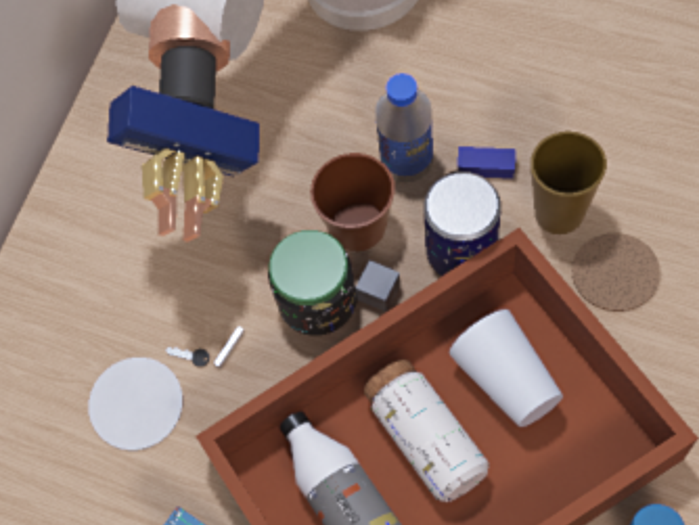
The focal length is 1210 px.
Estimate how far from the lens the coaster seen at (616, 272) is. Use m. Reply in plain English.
Along the camera's viewing axis, the coaster seen at (616, 272) is 1.27 metres out.

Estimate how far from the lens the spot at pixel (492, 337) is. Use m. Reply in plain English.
Along the camera's viewing axis, the spot at pixel (492, 337) is 1.18 metres out.

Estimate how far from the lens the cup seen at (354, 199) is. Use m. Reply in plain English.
Along the camera's viewing axis, the cup seen at (354, 199) is 1.32 metres out.

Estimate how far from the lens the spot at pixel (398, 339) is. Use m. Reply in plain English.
Along the camera's viewing axis, the spot at pixel (398, 339) is 1.24 metres out.

